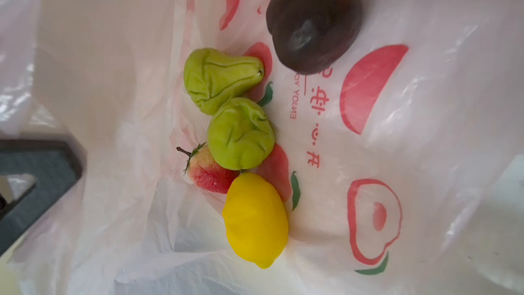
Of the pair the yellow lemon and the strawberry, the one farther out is the strawberry.
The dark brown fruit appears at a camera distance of 16.9 centimeters.
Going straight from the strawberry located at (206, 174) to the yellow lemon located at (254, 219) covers 7.4 centimeters.
